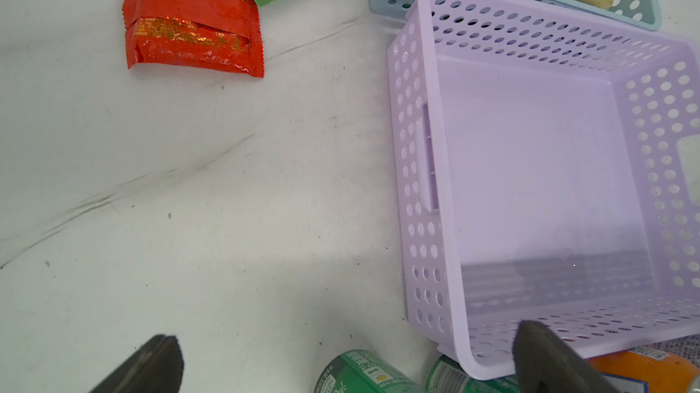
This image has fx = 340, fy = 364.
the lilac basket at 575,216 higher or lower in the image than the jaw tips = Higher
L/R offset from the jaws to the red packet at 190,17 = Left by 9.7 centimeters
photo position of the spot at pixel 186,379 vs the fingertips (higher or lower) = Lower
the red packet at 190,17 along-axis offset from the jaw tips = 19.8 centimeters
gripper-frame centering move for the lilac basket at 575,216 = Right by 26.5 centimeters, down by 12.4 centimeters
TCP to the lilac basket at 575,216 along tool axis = 22.6 centimeters
